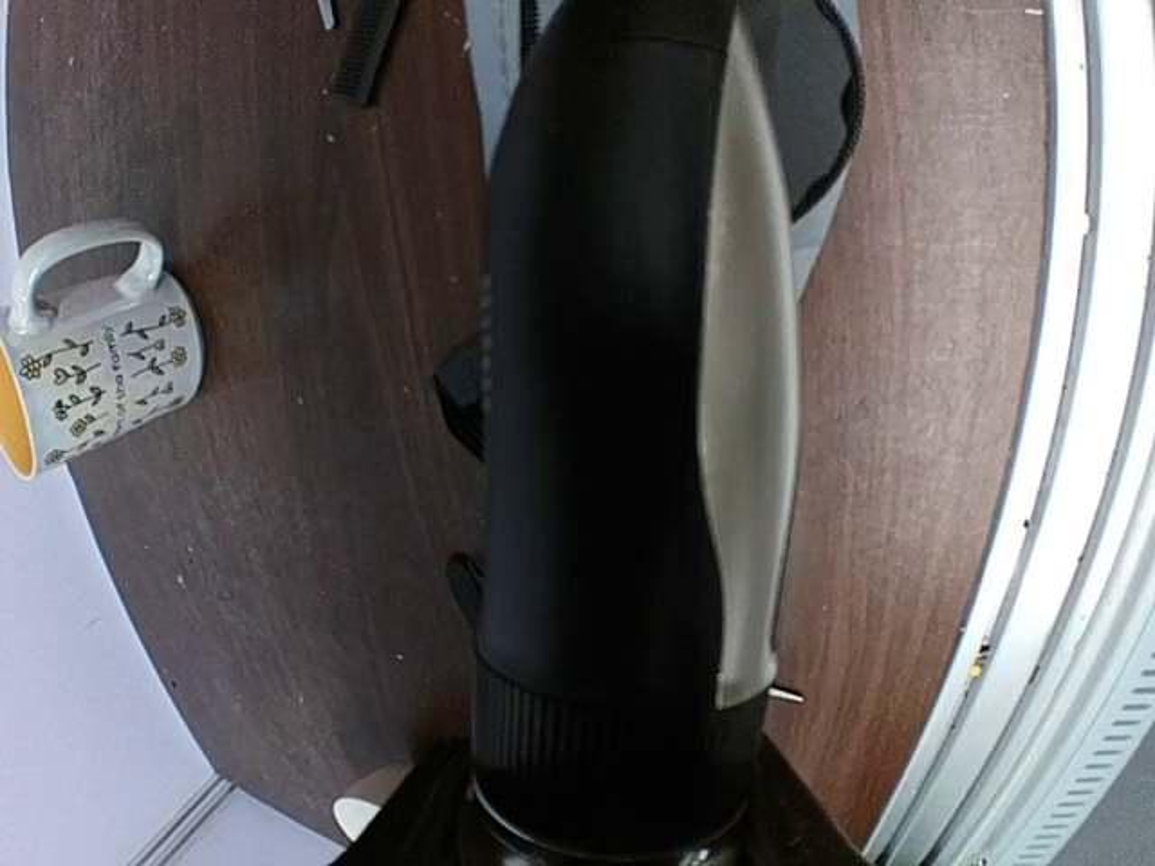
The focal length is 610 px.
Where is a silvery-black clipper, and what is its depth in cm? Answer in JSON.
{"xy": [614, 397], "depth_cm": 5.5}
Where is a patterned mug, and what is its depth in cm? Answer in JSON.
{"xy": [100, 343], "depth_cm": 22.6}
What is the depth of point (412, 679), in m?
0.34
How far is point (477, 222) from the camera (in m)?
0.22
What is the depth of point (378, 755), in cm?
40.3
